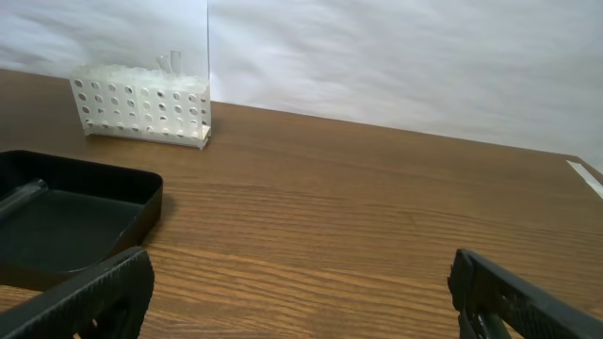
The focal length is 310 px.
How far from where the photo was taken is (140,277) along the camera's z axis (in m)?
0.093

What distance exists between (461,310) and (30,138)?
0.552m

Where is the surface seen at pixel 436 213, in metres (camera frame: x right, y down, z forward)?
(0.183, 0.055, 0.413)

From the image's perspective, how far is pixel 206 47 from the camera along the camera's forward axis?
57.1 centimetres

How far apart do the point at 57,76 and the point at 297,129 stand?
501mm

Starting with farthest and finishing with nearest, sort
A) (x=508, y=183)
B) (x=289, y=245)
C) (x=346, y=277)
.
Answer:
(x=508, y=183) > (x=289, y=245) > (x=346, y=277)

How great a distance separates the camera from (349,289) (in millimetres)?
293

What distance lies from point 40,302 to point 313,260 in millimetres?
271

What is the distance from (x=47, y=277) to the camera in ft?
0.766

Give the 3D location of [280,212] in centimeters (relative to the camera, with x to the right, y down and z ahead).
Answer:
(-2.4, 4.8, 37.2)

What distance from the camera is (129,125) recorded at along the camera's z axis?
45.9 centimetres

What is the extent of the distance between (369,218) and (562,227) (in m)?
0.280

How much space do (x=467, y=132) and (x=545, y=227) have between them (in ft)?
0.847

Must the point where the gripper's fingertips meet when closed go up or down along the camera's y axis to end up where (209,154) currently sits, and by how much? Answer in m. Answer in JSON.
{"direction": "up", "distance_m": 0.057}

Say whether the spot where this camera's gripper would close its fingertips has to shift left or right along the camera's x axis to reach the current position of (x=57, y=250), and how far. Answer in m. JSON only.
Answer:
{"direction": "left", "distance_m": 0.225}

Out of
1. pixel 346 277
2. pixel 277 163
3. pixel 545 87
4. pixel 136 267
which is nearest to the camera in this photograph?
pixel 136 267

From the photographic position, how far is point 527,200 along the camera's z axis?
0.472 metres

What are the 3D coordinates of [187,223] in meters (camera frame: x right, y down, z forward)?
(-0.123, 0.056, 0.335)

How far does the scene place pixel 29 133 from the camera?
441 mm

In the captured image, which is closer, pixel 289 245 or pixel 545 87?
pixel 289 245

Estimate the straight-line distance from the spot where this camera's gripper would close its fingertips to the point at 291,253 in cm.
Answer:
22.8

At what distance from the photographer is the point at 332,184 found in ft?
1.433

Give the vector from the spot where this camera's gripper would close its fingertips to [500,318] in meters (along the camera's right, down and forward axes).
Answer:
(0.048, 0.005, -0.026)

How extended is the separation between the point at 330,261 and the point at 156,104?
1.069ft

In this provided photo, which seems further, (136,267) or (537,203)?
(537,203)

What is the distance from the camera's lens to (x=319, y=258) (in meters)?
0.320

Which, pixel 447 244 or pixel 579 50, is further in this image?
pixel 579 50
